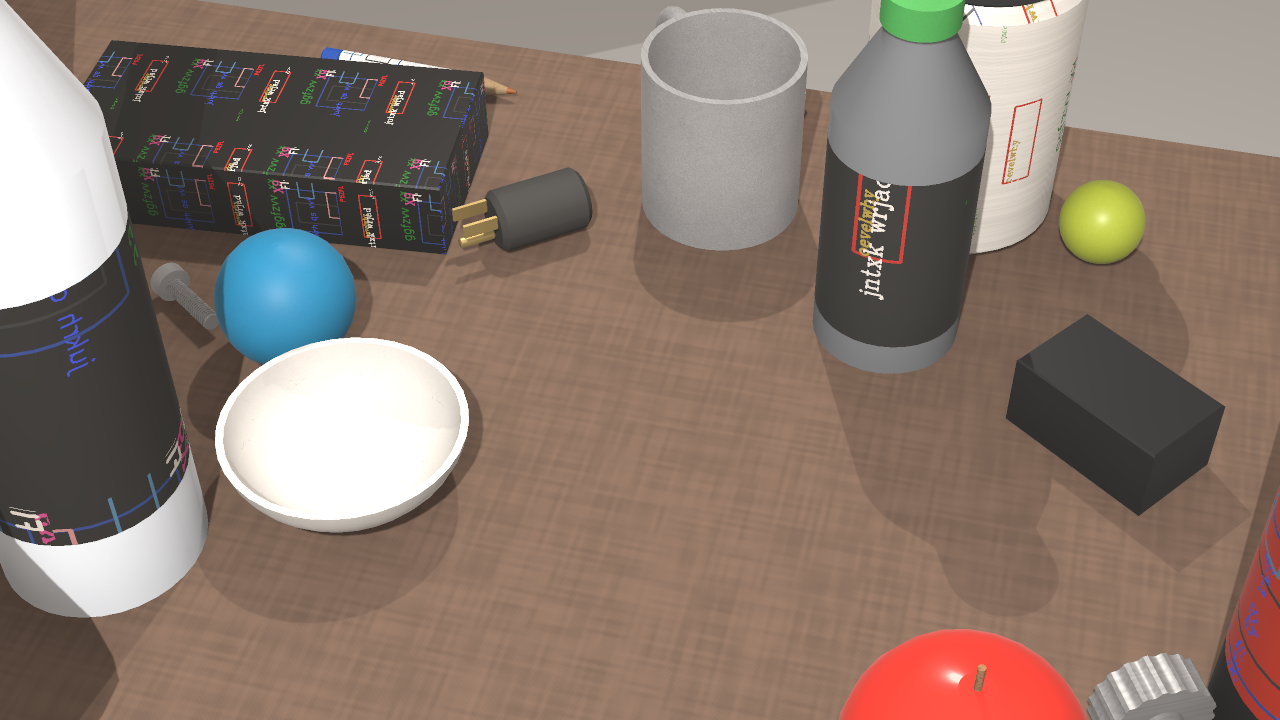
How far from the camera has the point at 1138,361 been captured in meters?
0.698

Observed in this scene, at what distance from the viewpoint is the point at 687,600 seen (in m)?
0.658

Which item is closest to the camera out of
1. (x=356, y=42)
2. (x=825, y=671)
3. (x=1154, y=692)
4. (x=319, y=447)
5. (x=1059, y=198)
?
(x=1154, y=692)

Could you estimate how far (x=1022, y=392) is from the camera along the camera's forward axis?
70.6 cm

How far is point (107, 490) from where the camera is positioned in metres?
0.615

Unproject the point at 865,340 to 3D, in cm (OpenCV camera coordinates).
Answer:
(9.1, -0.8, 73.1)

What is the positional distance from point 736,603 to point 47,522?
0.242 metres

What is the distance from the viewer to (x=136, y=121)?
806mm

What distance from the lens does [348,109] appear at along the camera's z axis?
31.94 inches

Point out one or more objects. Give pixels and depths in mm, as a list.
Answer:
- mug (721, 146): 758 mm
- ball (283, 293): 706 mm

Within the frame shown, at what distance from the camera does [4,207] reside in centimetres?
52.7

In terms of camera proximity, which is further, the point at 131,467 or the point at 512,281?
the point at 512,281

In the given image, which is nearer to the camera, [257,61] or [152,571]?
[152,571]

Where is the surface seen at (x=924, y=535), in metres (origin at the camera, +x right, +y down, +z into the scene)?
(0.107, 0.066, 0.679)

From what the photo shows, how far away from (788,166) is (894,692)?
0.299 m

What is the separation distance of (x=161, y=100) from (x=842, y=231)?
322 millimetres

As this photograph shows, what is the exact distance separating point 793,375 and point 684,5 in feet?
4.821

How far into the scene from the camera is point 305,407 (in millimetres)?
716
